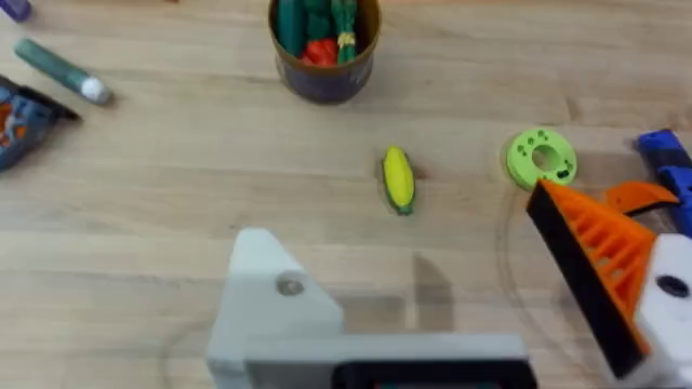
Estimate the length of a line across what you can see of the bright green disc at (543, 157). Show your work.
Real size ≈ 9.8 cm
Edges: (503, 164), (574, 152)
Size in pixels = sqrt((574 - 503)^2 + (164 - 152)^2) = 72 px
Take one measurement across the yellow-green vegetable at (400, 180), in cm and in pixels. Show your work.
Real size ≈ 4.0 cm
Edges: (383, 180), (414, 180)
Size in pixels = 414 - 383 = 31 px
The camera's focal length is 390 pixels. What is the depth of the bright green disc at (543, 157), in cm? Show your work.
Depth = focal length * real size / size in pixels = 390 * 9.8 / 72 = 53.1 cm
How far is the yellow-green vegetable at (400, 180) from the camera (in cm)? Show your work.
Depth = focal length * real size / size in pixels = 390 * 4.0 / 31 = 50.3 cm
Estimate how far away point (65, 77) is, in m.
0.54
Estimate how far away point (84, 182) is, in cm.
53.3
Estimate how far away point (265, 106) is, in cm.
60.2
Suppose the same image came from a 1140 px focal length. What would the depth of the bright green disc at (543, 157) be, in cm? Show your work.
Depth = focal length * real size / size in pixels = 1140 * 9.8 / 72 = 155.2 cm
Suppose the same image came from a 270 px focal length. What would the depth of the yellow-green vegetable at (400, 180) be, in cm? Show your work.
Depth = focal length * real size / size in pixels = 270 * 4.0 / 31 = 34.8 cm
